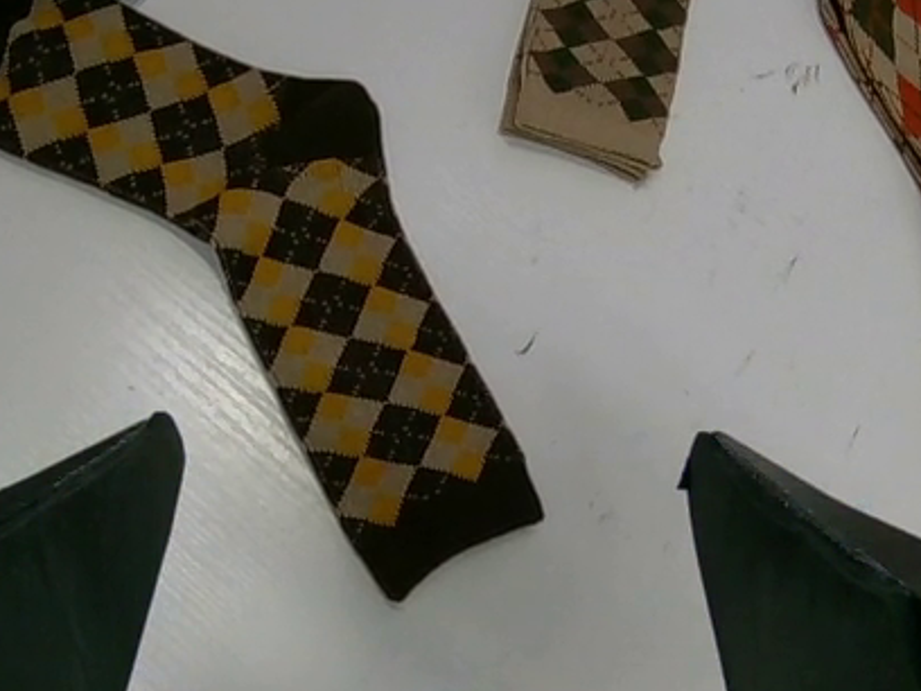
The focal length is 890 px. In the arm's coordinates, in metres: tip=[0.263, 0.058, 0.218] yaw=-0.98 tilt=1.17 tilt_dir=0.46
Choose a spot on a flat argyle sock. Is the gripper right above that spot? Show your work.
Flat argyle sock: at (269, 235)
Going straight down, the gripper lands at: (300, 524)
Error right in the image ≈ -0.020 m
Error up in the image ≈ 0.111 m
Image right, in the arm's axes = (cos(yaw), sin(yaw)) = (cos(-0.98), sin(-0.98)) = (0.557, -0.830)
Image up, in the arm's axes = (-sin(yaw), cos(yaw)) = (0.830, 0.557)
Move = error right * image right + error up * image up = -0.020 * (0.557, -0.830) + 0.111 * (0.830, 0.557) = (0.081, 0.078) m
Goal = tip + move = (0.263, 0.058) + (0.081, 0.078) = (0.344, 0.136) m
Length of the move = sqrt(0.081^2 + 0.078^2) = 0.112 m
Lined up (within 0.02 m)? 0.112 >= 0.02, so no
